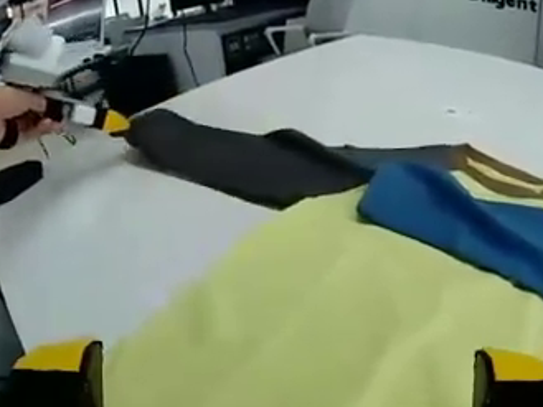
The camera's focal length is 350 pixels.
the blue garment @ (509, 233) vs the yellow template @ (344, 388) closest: the yellow template
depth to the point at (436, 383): 0.166 metres
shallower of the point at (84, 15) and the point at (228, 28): the point at (84, 15)
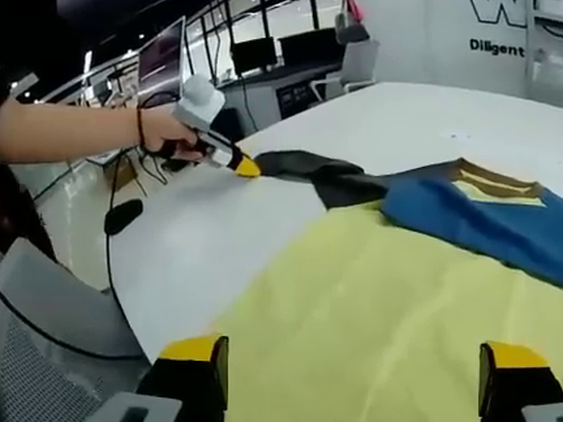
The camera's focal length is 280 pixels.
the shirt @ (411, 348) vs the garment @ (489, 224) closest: the shirt
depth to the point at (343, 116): 0.682 metres
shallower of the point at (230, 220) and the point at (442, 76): the point at (230, 220)
